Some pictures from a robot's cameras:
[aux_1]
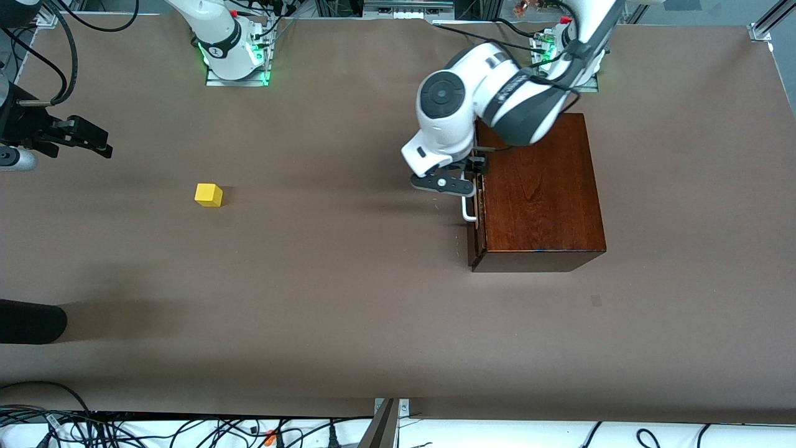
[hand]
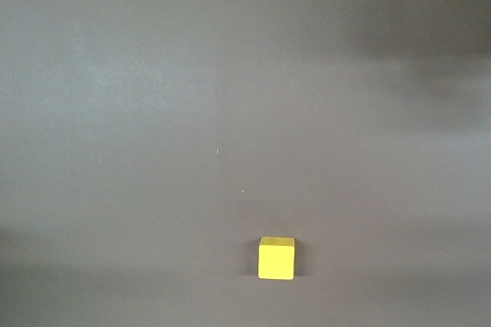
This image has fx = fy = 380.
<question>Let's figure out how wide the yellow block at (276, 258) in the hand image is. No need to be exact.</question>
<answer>50 mm</answer>
